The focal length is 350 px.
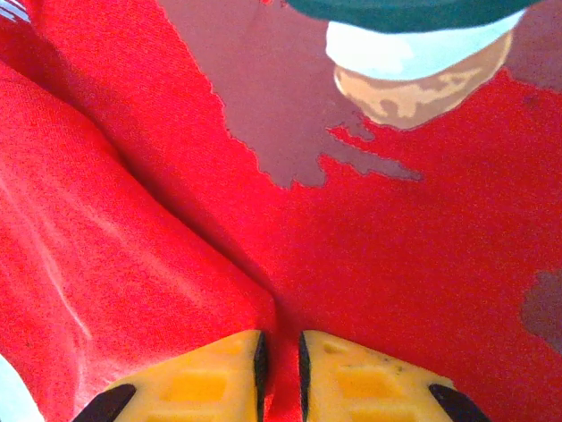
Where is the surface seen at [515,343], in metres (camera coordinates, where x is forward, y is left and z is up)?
(0.066, -0.045, -0.025)

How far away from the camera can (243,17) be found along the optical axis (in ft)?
0.264

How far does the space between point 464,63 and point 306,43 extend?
31 millimetres

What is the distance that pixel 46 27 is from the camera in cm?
11.9

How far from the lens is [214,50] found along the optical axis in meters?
0.087

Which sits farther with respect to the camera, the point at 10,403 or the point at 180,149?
the point at 10,403

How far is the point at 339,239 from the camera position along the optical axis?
8.1cm

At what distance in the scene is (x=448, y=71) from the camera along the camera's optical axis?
0.203 feet

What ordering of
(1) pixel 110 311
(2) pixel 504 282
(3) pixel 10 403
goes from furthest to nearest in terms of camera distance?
(3) pixel 10 403
(1) pixel 110 311
(2) pixel 504 282

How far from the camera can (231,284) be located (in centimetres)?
9.5

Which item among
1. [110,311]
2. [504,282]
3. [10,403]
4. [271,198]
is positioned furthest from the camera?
[10,403]

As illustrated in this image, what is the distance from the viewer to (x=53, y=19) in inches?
4.60

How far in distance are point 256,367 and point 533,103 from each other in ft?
0.249

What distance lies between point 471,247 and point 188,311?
7.5 centimetres

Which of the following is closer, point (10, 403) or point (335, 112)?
point (335, 112)

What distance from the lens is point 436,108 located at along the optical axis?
64mm

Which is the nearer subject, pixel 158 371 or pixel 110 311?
pixel 158 371

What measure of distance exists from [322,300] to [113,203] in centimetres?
7.0

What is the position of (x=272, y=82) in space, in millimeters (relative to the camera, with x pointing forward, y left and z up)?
(80, 2, 29)

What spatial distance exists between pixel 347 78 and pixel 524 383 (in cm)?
6.9

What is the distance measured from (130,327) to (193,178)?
0.185ft

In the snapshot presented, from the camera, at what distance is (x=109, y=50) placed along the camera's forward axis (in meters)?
0.107

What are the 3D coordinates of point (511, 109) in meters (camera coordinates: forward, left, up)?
(0.059, -0.039, 0.017)
